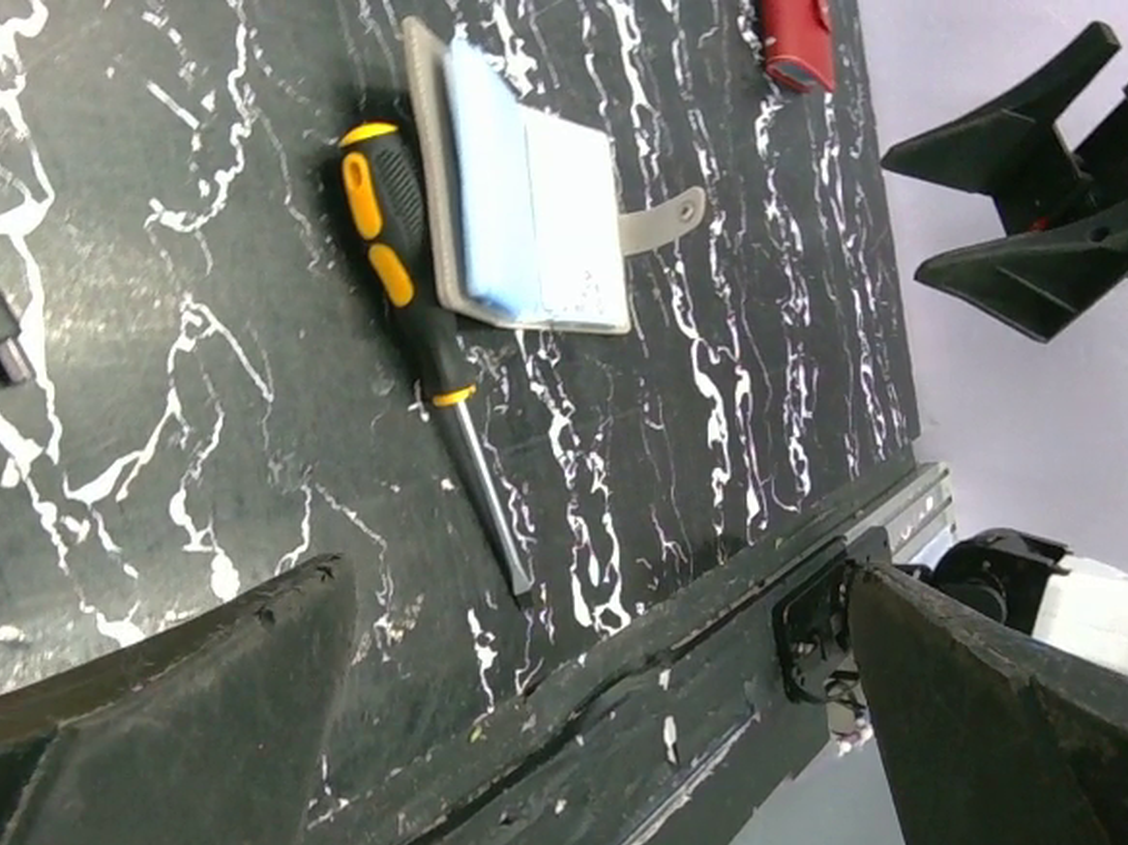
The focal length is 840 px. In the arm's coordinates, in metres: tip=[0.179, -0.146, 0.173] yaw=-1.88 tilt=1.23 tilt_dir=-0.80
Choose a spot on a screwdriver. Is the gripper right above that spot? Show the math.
Screwdriver: pixel (378, 159)
Going straight down, the gripper lands at: (160, 565)
Gap right in the picture ~ 0.053 m
Gap up in the picture ~ 0.140 m
Picture right, in the arm's axes = (cos(yaw), sin(yaw)) = (cos(-1.88), sin(-1.88)) = (-0.304, -0.953)
Picture up, in the arm's axes = (-sin(yaw), cos(yaw)) = (0.953, -0.304)
Move = gap right * picture right + gap up * picture up = 0.053 * (-0.304, -0.953) + 0.140 * (0.953, -0.304) = (0.117, -0.093) m
Goal = tip + move = (0.179, -0.146) + (0.117, -0.093) = (0.296, -0.239) m
Length of the move = sqrt(0.117**2 + (-0.093)**2) = 0.149 m
Lined up (within 0.02 m)? 0.149 >= 0.02, so no
